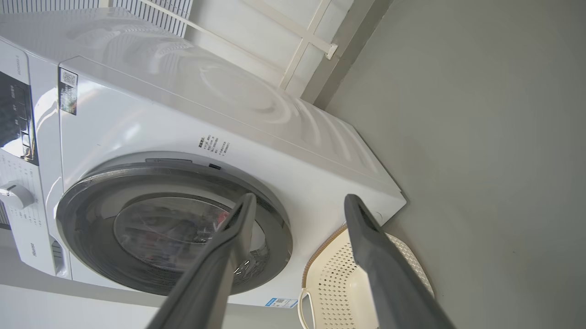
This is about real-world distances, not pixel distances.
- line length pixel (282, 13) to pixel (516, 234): 1225 millimetres
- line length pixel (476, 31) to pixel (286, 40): 861 millimetres
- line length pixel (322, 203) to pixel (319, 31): 1141 millimetres
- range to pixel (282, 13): 1068 millimetres
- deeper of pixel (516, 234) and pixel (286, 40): pixel (286, 40)
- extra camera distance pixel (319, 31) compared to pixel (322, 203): 718 millimetres
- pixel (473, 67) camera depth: 518 millimetres
